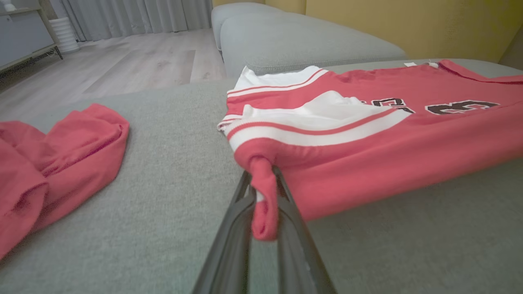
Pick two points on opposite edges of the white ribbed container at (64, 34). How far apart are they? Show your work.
True size ≈ 34.4 cm
Edges: (59, 19), (70, 51)
Apparent size = √((70 − 59)² + (51 − 19)²) = 34 px
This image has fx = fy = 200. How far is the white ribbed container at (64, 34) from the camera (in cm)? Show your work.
Depth = focal length × true size / apparent size = 200 × 34.4 / 34 = 202.4 cm
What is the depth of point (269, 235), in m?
0.074
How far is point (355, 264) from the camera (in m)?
0.120
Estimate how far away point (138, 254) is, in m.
0.127
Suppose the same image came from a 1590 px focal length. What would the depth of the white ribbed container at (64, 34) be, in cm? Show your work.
Depth = focal length × true size / apparent size = 1590 × 34.4 / 34 = 1608.7 cm
